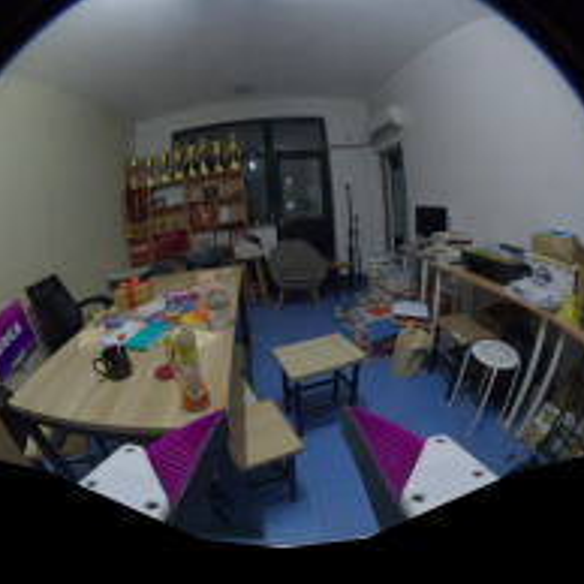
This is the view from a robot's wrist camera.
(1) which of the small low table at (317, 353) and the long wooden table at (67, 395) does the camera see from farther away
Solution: the small low table
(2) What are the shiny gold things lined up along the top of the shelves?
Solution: Trophies
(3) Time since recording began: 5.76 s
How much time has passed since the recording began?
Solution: 5.76 seconds have passed since the recording began.
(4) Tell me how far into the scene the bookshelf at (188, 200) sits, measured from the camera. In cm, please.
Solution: around 332 centimeters
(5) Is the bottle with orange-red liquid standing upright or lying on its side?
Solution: The bottle is standing upright.
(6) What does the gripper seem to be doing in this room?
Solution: Moving through or viewing the room, holding nothing
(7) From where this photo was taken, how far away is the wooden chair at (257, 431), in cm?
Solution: around 82 centimeters
